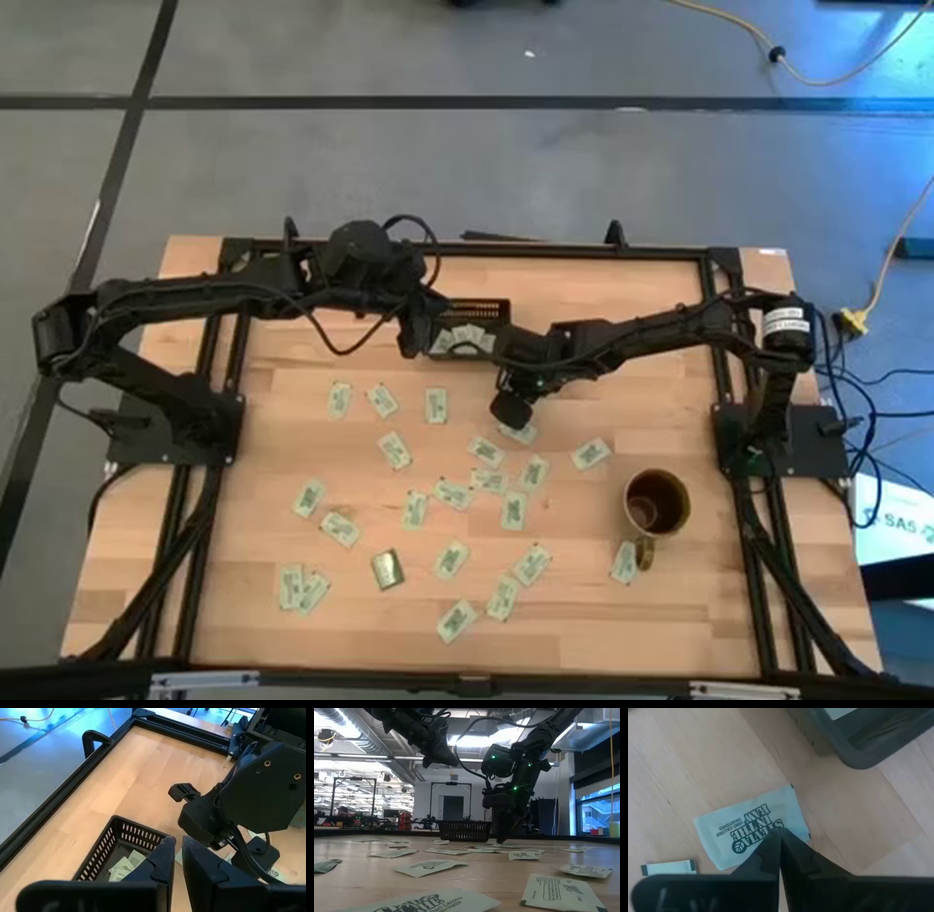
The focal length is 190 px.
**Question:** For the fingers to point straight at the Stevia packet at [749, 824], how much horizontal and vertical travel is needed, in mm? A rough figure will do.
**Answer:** 17 mm to the left / 12 mm up

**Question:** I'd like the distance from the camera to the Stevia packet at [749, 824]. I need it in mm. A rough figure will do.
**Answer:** 104 mm

